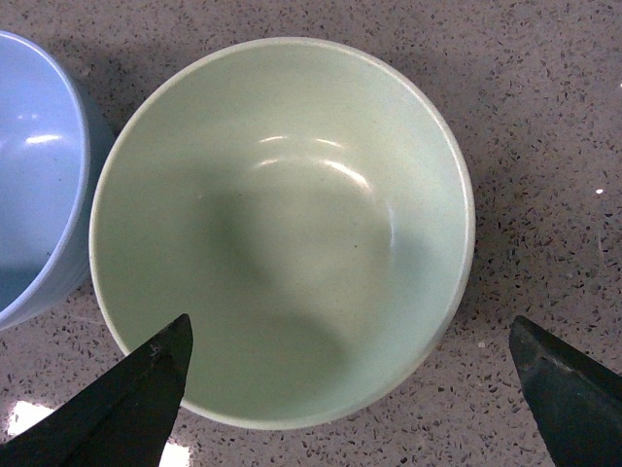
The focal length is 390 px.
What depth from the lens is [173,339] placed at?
0.286ft

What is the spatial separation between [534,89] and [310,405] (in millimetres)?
169

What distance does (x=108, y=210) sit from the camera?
0.144 metres

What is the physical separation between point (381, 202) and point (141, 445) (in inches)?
5.33

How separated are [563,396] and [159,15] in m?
0.253

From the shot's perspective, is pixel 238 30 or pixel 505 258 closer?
pixel 505 258

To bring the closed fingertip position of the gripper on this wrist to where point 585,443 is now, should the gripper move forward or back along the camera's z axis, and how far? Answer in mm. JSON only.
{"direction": "back", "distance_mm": 24}

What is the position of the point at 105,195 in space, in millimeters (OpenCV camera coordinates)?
(-77, -16, 143)

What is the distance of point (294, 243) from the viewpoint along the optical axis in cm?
18.6

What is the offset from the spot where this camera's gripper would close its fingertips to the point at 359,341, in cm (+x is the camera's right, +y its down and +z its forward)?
(1.2, 2.1, 6.4)

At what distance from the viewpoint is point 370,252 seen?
0.179m

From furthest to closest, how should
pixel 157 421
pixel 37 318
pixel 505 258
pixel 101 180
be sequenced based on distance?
pixel 37 318, pixel 505 258, pixel 101 180, pixel 157 421

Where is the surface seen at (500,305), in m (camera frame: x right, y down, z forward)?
(0.082, 0.029, 0.167)

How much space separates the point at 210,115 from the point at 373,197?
8.0cm

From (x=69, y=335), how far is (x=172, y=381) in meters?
0.147

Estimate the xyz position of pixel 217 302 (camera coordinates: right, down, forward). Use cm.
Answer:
(-4.4, 3.0, 18.0)

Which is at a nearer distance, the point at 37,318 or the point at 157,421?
the point at 157,421

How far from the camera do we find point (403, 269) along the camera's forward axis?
0.169 meters

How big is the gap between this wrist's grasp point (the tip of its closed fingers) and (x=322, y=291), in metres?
0.080

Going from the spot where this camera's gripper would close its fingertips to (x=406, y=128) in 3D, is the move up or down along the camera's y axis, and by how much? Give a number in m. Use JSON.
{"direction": "up", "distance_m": 0.060}

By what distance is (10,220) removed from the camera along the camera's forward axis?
0.211m

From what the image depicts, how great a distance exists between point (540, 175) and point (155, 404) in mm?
174

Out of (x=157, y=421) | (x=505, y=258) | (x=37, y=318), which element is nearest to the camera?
(x=157, y=421)

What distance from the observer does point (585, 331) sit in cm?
16.0

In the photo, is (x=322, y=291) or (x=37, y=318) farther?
(x=37, y=318)

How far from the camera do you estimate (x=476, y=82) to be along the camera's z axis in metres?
0.182

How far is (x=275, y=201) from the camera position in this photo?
0.189 meters
